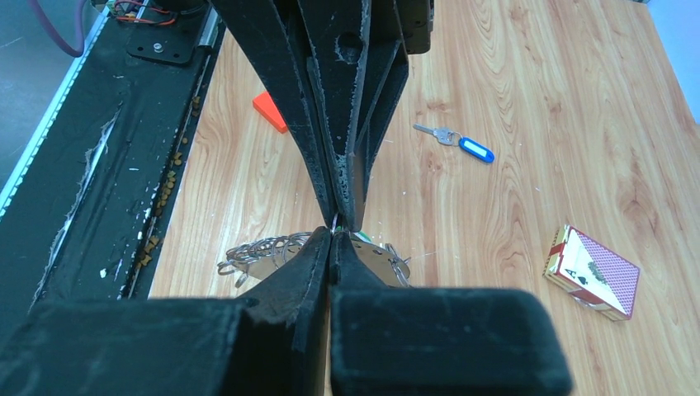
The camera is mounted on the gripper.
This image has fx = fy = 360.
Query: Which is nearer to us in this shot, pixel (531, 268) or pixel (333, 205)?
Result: Pixel (333, 205).
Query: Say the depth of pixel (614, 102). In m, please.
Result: 0.528 meters.
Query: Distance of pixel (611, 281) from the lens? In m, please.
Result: 0.377 meters.
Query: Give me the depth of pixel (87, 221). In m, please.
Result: 0.328 meters.
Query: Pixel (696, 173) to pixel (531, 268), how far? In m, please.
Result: 0.328 meters.
